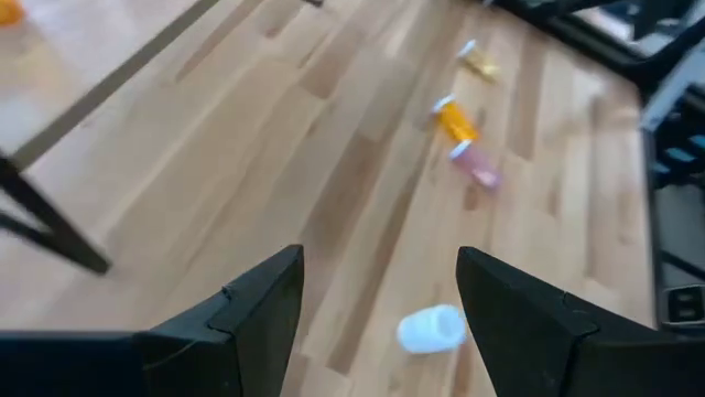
Laterally, the pink bottle at pixel [466, 156] lies away from the gripper tips by 12 cm to the right.
Moving straight along its axis, the tool tip reaches the level of the pink bottle at pixel [466, 156] after 32 cm.
